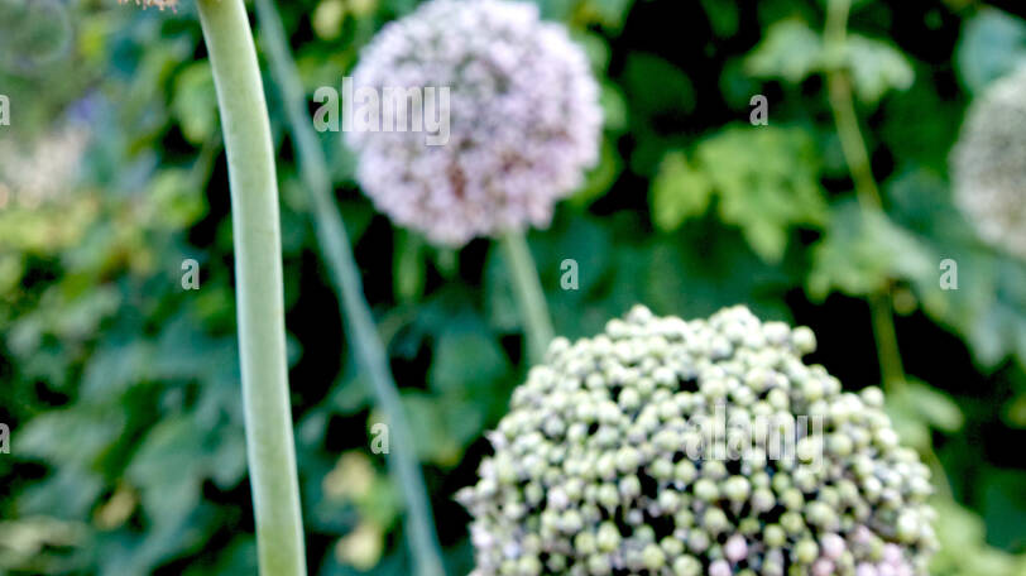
- What is the depth value of the green stem near (x=269, y=461)?
- 277 millimetres
- How far is the green leaf near (x=818, y=57) from me, looking through this camera?
- 599 millimetres
